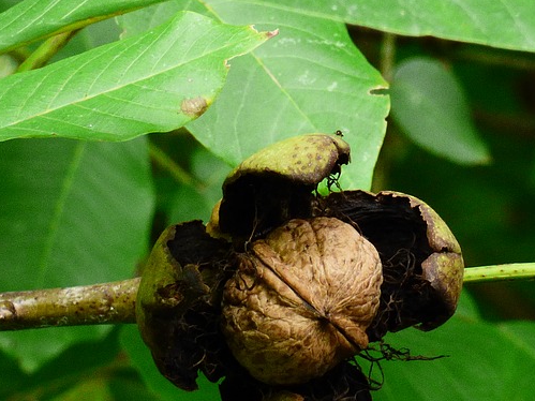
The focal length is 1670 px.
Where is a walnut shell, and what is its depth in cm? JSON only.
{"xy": [302, 301], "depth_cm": 32.4}
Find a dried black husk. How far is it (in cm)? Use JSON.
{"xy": [234, 239], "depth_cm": 34.1}
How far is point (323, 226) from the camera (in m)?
0.337
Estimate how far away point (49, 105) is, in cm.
32.2
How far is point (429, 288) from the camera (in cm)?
34.8
